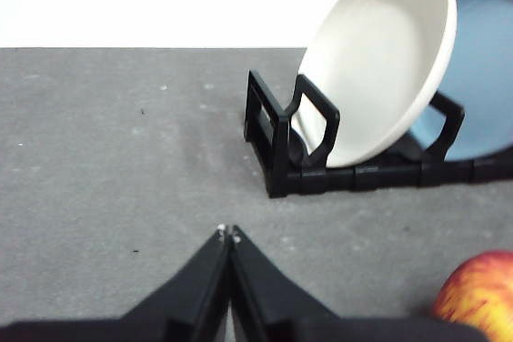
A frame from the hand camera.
Suppose the gripper grabbed at its current spot and missed the red apple @ x=480, y=301; from the camera's view, was the red apple @ x=480, y=301 to the left or right of the miss?
=> right
Nudging the blue plate @ x=487, y=73 so it sits nearer the image's vertical centre line means moving it which way, right or left?
=> left
With the gripper at the image centre, which of its sides is more likely to bump the blue plate @ x=487, y=73, right or left?
=> right
Would shoving the red apple @ x=480, y=301 rightward bring it closer to the middle of the picture?
=> no
